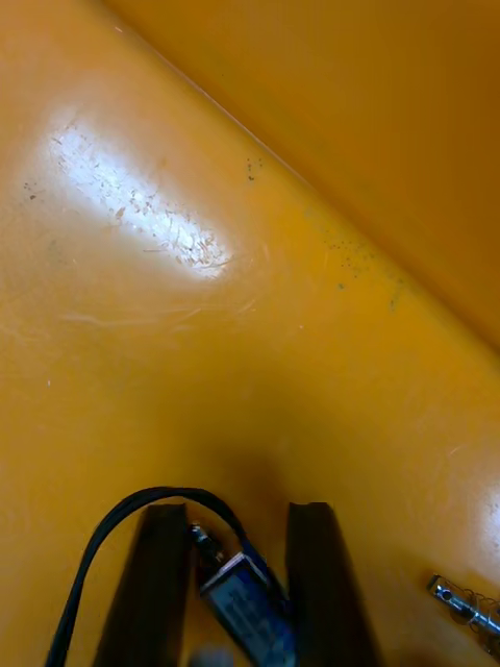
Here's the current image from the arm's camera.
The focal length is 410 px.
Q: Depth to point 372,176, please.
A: approx. 9.3cm
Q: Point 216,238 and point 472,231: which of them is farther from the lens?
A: point 216,238
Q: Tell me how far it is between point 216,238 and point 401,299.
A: approx. 5.4cm
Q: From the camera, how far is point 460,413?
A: approx. 11.4cm
